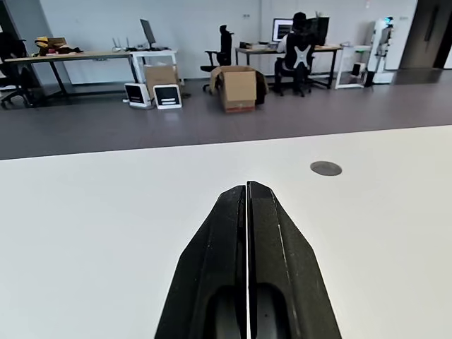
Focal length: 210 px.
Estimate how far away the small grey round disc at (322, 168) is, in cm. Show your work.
Real span ≈ 5.5 cm
Endpoints: (310, 168), (341, 168)
Apparent span = 341 − 310 = 31 px
Distance = focal length × real span ÷ apparent span = 210 × 5.5 ÷ 31 = 37.3 cm
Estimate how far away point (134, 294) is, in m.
0.213
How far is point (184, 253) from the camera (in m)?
0.064
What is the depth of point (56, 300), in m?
0.209
